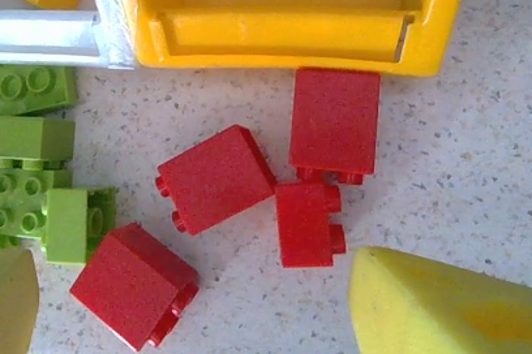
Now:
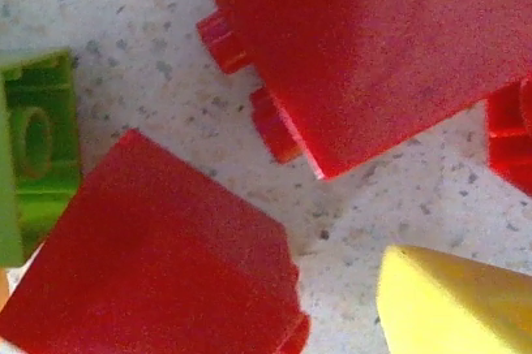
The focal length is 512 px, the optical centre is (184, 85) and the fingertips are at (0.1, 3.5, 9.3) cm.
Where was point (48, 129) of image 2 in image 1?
[101, 217]
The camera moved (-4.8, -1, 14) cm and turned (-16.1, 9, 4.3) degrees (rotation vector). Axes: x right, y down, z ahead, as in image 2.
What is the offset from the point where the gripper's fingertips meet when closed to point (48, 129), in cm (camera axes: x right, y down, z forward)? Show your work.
In image 1: (101, 217)
Lens distortion: small
With the camera's turn undone = (101, 217) rotated by (16.1, -9, -4.3) degrees = (24, 81)
Disparity in y = 81 - 129 = -48 px
Pixels from centre = 81 - 85 = -4 px
Depth = (focal length · move down - pixels from centre · move ahead) / disparity = (512 · (-1) - (-4) · 14) / (-48) = (-512 - (-56)) / (-48) = -456 / (-48) = 9.5 cm
Right of the camera = (x - centre x) · depth / focal length = (48 - 184) · 9.5 / 512 = -2.5 cm
Down from the camera = (y - centre y) · depth / focal length = (129 - 85) · 9.5 / 512 = 0.8 cm
Offset = (right, down, depth) - fingertips = (-2.5, 0.8, 9.5) - (0.1, 3.5, 9.3) = (-2.6, -2.7, 0.2) cm
Between the fingers? no
